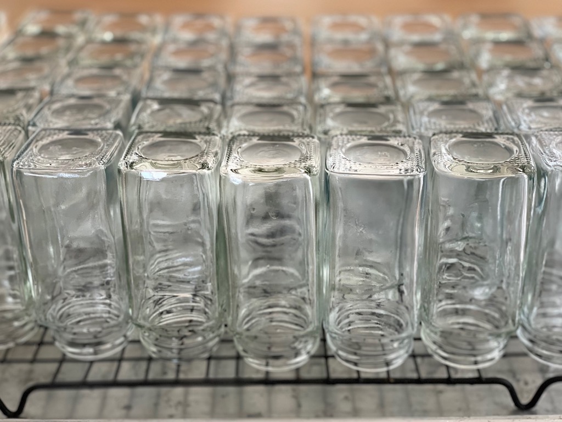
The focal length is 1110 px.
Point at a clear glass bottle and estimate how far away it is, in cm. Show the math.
Location: (273, 248)
Edge pixels: (269, 137), (276, 370)
Size in the image = √((276 − 269)² + (370 − 137)²) = 233 px
Real size ≈ 10.8 cm
Distance = focal length × real size ÷ size in the image = 1110 × 10.8 ÷ 233 = 51.5 cm
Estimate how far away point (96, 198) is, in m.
0.509
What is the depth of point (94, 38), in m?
0.680
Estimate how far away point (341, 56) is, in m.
0.651
